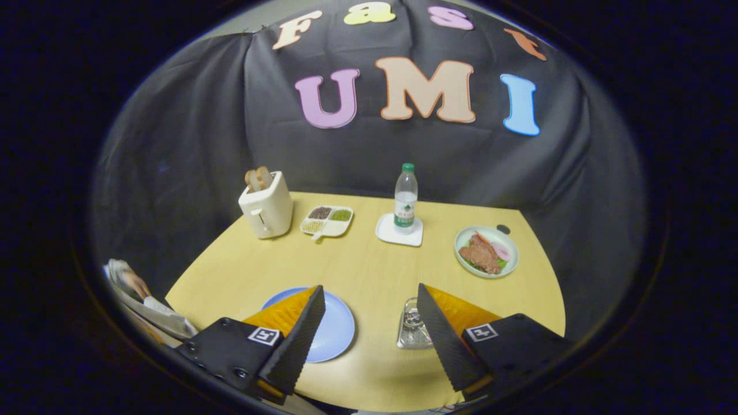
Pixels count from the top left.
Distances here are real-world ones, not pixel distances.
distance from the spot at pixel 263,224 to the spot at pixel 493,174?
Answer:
About 86.4 cm
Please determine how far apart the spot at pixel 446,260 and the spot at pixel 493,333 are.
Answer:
About 43.5 cm
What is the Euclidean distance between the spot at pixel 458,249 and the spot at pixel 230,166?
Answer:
About 108.0 cm
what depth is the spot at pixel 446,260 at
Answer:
About 46.1 cm
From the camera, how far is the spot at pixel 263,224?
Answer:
About 51.7 cm
